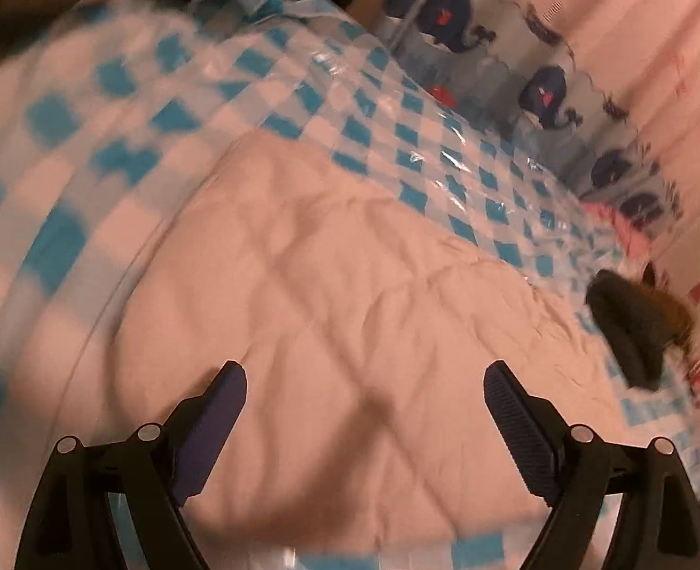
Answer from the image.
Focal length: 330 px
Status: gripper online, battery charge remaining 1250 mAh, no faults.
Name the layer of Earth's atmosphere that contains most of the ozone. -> The stratosphere
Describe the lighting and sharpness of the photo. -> Dim, warm and somewhat blurry
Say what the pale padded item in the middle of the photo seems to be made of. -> It seems to be made of soft, padded fabric.
distance from camera to the checked cover at pixel <115, 162>? -> 20.4 centimeters
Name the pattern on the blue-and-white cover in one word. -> Checked
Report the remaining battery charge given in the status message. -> The remaining battery charge is 1250 mAh.
